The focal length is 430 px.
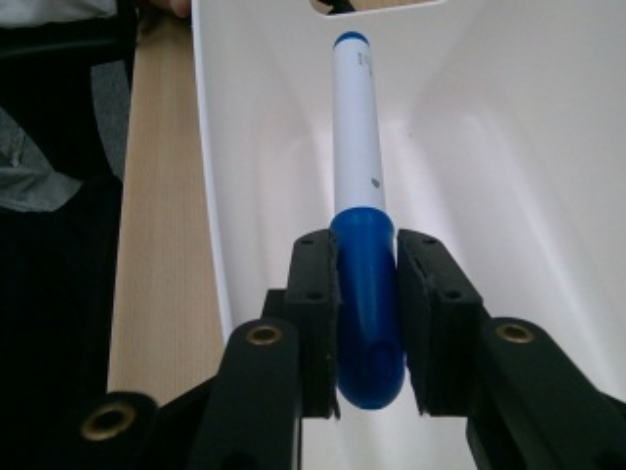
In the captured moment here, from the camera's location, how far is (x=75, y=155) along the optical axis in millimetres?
461

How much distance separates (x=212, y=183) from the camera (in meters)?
0.091

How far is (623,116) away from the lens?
18.9 cm

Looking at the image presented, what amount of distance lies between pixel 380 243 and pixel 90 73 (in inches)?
15.00

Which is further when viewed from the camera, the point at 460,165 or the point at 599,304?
the point at 460,165

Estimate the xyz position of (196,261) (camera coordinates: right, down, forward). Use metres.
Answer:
(-0.070, 0.016, 0.258)

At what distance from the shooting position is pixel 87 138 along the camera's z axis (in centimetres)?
44.1

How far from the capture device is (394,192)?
0.273 meters

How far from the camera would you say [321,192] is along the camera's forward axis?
0.272 m

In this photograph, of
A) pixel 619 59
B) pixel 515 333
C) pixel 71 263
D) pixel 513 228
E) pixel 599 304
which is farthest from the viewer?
pixel 71 263

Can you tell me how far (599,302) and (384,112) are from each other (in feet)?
0.563

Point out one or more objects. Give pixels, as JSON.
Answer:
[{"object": "marker", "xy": [360, 206]}]

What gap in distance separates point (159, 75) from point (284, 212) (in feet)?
0.551

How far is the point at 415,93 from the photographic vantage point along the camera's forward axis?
0.908 ft

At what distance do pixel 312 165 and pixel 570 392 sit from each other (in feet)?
0.774

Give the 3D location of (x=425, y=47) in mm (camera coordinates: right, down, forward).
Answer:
(67, -111, 250)

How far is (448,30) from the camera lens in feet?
0.795

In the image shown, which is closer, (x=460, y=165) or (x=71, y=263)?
(x=460, y=165)
